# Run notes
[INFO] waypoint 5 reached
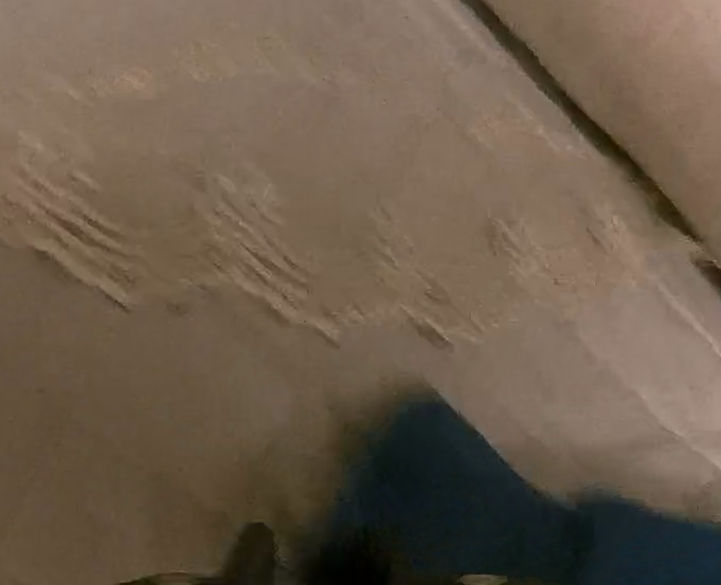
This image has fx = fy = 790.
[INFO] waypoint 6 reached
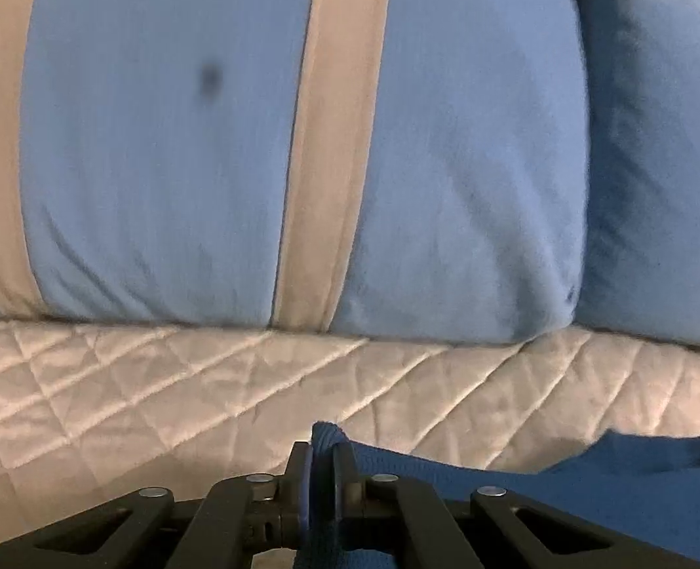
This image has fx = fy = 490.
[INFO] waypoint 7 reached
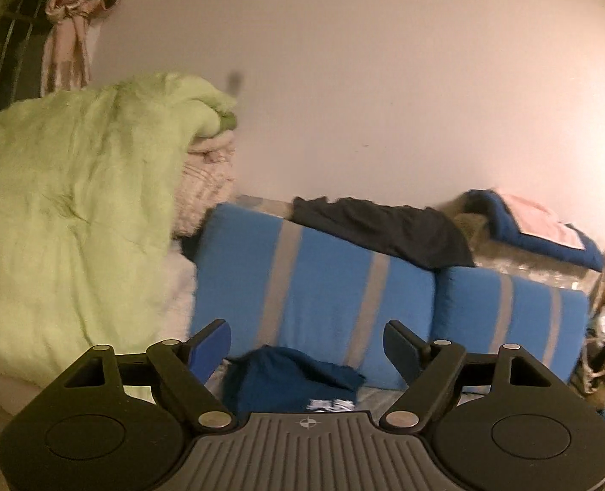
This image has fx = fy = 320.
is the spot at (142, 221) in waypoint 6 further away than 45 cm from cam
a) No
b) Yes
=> a) No
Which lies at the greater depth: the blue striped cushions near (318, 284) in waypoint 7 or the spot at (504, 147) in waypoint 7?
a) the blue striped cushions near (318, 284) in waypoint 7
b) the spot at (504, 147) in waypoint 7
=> b) the spot at (504, 147) in waypoint 7
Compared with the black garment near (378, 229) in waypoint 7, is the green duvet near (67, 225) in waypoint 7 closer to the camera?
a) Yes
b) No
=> a) Yes
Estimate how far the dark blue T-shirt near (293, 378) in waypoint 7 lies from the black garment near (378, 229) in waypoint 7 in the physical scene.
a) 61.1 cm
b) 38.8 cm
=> b) 38.8 cm
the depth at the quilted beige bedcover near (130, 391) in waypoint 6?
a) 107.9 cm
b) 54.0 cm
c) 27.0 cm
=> c) 27.0 cm
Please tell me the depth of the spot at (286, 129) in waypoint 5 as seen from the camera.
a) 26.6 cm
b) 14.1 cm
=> a) 26.6 cm
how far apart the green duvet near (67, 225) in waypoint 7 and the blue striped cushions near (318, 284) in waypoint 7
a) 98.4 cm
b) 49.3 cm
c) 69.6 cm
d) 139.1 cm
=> b) 49.3 cm
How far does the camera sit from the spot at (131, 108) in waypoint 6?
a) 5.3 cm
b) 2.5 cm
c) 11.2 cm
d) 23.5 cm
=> d) 23.5 cm
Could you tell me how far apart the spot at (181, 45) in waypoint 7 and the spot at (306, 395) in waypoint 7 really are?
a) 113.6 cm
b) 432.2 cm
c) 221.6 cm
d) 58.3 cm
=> a) 113.6 cm
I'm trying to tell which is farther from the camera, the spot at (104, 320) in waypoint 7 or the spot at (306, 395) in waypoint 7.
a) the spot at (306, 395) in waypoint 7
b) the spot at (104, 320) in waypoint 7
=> a) the spot at (306, 395) in waypoint 7
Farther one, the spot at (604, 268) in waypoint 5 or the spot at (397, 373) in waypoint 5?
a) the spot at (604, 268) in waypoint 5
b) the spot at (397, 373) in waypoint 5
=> a) the spot at (604, 268) in waypoint 5
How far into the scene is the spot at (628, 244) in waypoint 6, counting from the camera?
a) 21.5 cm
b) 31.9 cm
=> b) 31.9 cm
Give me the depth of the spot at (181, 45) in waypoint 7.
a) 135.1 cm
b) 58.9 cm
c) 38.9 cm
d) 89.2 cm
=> d) 89.2 cm
